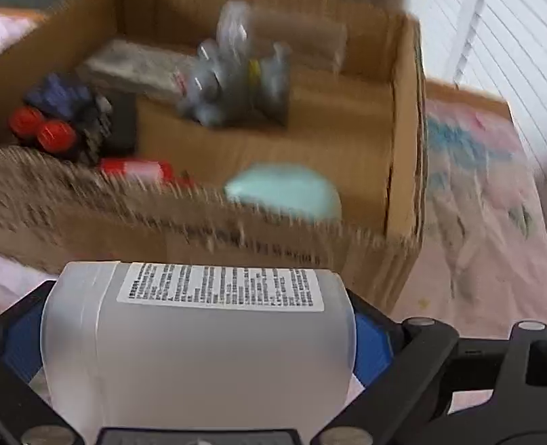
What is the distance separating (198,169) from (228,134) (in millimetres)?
38

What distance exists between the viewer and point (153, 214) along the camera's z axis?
19.5 centimetres

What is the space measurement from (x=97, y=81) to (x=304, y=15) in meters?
0.159

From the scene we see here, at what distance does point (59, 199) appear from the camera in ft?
0.662

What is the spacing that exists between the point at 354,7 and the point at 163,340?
0.323 m

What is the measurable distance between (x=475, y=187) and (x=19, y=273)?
0.289 meters

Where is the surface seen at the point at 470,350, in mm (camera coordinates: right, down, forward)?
(38, 25, 89)

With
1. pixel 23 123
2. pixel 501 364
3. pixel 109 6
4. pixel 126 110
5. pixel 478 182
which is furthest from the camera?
pixel 109 6

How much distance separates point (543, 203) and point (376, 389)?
0.513m

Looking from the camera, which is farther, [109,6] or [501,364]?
[109,6]

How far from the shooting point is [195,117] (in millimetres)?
316

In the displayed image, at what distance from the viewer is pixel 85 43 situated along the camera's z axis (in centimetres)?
35.7

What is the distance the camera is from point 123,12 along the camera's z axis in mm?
388

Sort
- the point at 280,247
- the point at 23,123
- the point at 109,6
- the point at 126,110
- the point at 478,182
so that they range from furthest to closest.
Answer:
the point at 109,6 > the point at 478,182 > the point at 126,110 > the point at 23,123 > the point at 280,247

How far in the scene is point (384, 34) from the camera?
0.364 meters

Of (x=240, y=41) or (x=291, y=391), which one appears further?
(x=240, y=41)

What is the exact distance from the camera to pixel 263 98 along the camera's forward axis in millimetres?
309

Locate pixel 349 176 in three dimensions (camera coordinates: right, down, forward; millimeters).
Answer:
(46, -27, 300)

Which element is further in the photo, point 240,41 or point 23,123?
point 240,41

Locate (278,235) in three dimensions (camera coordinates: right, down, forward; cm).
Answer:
(0.2, 0.5, 18.8)

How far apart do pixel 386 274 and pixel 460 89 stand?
0.298m

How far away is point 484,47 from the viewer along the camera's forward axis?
66.0 centimetres

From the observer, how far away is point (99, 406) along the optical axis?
0.101 m
